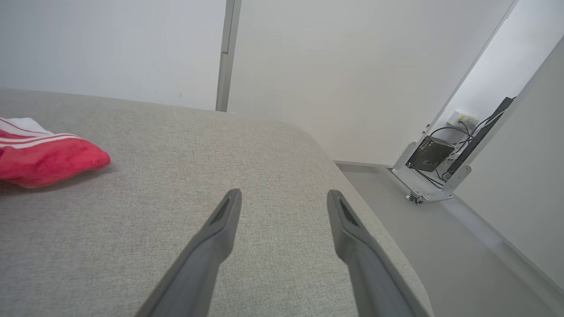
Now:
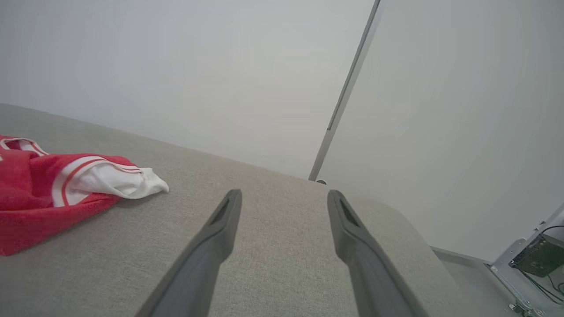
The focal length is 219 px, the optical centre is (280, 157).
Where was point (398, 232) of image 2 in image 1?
[295, 144]
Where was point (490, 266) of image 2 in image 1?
[391, 169]
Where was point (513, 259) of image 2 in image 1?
[408, 161]
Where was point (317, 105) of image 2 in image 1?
[208, 24]
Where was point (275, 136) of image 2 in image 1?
[166, 67]
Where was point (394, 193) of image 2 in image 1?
[304, 116]
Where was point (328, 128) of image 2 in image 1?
[226, 52]
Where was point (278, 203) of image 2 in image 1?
[156, 131]
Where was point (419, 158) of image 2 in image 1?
[323, 78]
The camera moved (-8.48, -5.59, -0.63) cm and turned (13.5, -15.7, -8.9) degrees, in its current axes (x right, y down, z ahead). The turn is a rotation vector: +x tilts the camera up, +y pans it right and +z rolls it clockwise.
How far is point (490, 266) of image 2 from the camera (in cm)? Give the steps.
Match in image 1: (391, 169)
Lens distortion: too large to triangulate
Depth by eye ≈ 89.5 cm
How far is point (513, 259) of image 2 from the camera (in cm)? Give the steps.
Match in image 1: (408, 161)
Lens distortion: too large to triangulate
Depth by eye ≈ 86.5 cm
